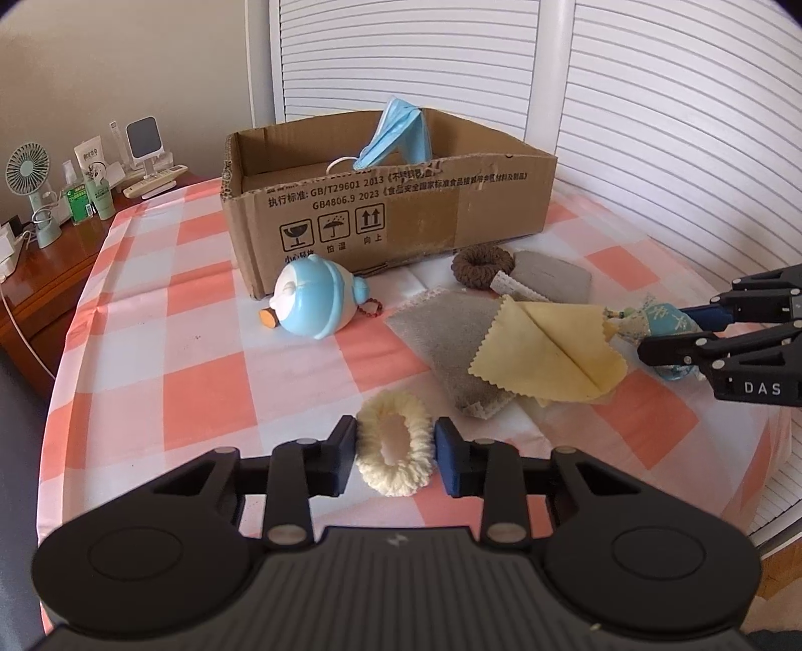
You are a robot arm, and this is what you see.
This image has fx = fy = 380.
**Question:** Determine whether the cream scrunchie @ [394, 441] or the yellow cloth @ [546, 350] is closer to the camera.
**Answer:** the cream scrunchie

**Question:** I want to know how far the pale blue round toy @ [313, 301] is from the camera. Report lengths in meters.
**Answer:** 0.193 meters

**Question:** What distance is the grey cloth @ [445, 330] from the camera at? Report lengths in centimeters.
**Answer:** 20.3 centimeters

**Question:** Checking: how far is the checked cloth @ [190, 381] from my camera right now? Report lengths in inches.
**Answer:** 7.7 inches

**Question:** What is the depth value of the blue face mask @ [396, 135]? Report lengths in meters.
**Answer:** 0.319 meters

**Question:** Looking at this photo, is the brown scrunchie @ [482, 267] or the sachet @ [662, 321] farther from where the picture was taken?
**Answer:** the brown scrunchie

